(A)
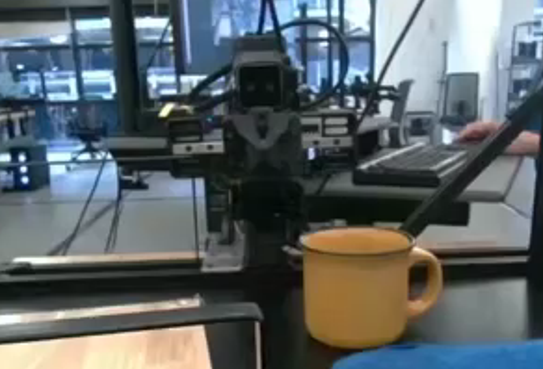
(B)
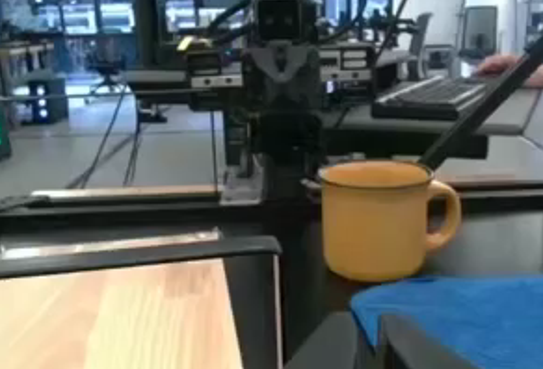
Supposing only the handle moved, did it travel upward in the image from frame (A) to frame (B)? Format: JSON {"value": "yes"}
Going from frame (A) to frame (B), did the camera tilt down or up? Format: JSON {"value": "down"}
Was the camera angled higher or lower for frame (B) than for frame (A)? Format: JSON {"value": "lower"}
